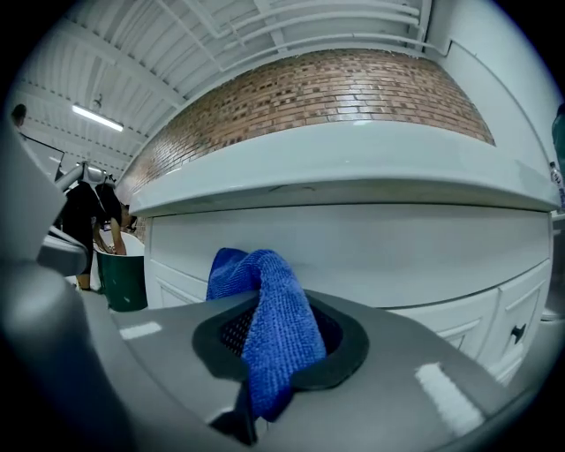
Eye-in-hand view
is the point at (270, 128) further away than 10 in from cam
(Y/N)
Y
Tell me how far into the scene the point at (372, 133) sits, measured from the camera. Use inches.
2.8 in
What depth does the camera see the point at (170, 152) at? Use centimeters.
116.8 cm
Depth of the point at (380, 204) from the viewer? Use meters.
0.102 m
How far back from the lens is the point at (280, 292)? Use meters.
0.066 m
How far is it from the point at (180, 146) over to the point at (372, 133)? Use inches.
68.4 in
